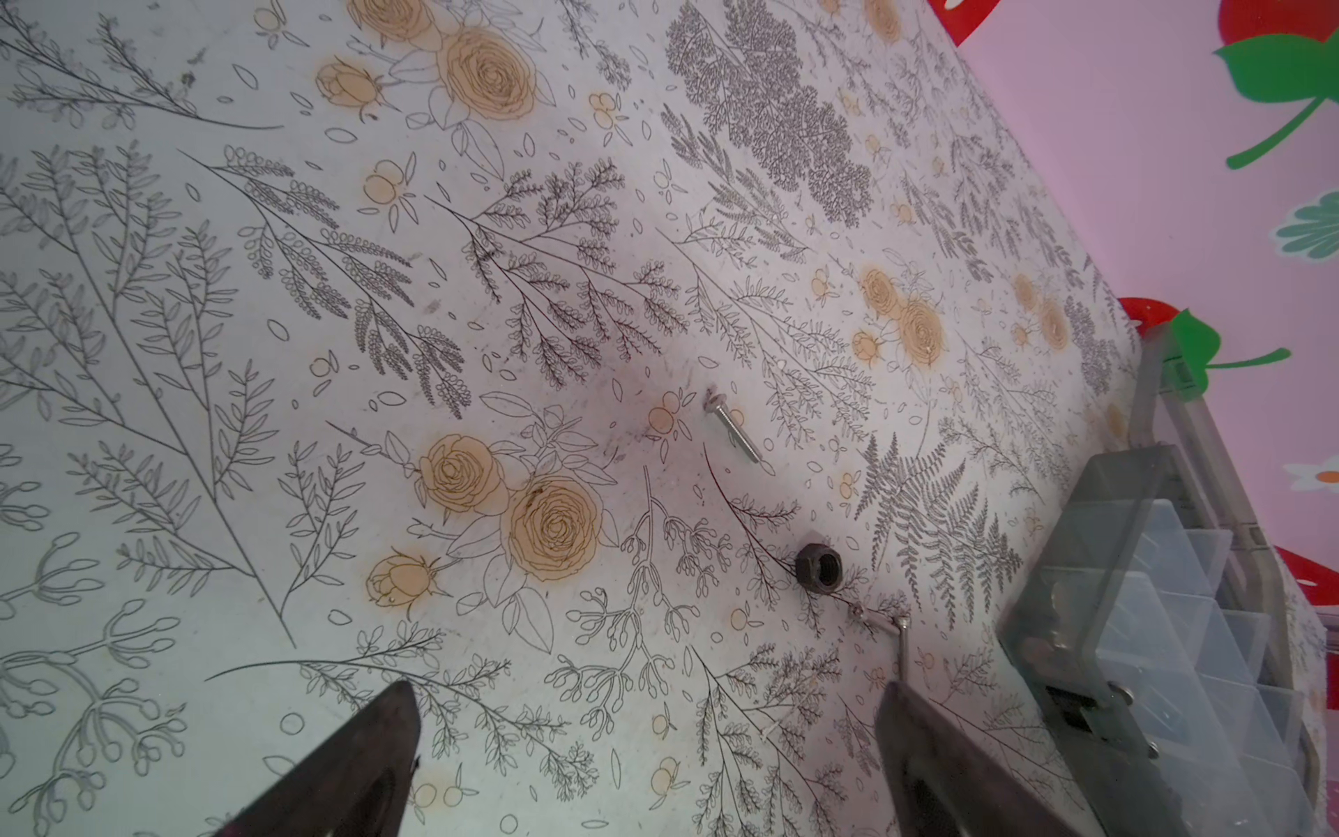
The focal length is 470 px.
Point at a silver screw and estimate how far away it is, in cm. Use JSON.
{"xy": [713, 405], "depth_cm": 22.2}
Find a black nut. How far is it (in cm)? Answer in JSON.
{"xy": [820, 573], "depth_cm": 24.0}
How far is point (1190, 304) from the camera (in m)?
0.43
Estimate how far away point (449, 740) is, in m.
0.16
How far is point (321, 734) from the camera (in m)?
0.15
